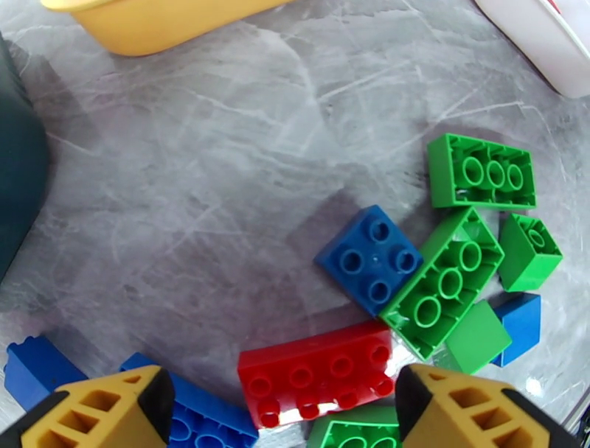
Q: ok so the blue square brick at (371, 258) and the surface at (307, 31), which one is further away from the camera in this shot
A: the surface at (307, 31)
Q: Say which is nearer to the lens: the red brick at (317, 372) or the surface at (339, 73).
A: the red brick at (317, 372)
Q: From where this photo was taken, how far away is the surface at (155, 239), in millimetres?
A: 128 millimetres
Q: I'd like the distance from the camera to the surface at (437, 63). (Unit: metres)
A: 0.14 metres
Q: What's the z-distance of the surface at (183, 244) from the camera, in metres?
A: 0.13 metres
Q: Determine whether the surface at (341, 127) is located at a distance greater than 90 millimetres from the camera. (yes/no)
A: yes
